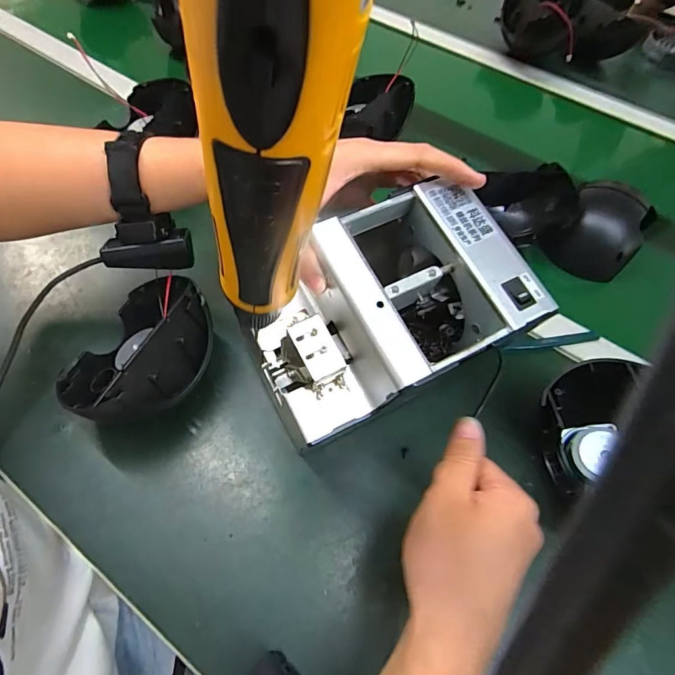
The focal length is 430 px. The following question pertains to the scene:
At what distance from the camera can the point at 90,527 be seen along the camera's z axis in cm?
31.3

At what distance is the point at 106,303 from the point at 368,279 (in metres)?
0.295

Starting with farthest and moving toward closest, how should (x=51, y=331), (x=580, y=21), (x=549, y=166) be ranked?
1. (x=580, y=21)
2. (x=549, y=166)
3. (x=51, y=331)

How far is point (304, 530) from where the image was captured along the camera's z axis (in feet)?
1.105

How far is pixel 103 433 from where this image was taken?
0.344 meters

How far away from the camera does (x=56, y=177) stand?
0.299m

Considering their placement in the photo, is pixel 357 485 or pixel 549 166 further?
pixel 549 166

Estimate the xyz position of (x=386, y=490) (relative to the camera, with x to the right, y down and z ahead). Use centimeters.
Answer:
(3.9, 12.5, 36.0)

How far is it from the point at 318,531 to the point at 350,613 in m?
0.057

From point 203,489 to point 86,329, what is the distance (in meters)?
0.203

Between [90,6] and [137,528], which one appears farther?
[90,6]

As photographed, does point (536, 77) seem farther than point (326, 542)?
Yes

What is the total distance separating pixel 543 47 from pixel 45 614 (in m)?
0.911

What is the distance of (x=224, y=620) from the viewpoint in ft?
0.988

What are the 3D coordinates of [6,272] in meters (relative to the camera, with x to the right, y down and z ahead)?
(-0.329, -0.065, 0.406)

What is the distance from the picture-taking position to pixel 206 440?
1.181ft

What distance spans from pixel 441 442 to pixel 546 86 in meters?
0.629

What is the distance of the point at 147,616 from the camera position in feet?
0.983

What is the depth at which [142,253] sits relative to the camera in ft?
1.106

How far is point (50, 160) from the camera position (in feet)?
0.971

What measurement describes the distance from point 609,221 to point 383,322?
0.366 m

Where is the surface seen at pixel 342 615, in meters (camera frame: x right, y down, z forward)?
(0.002, 0.197, 0.311)

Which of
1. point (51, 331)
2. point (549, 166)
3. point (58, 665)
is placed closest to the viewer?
point (58, 665)
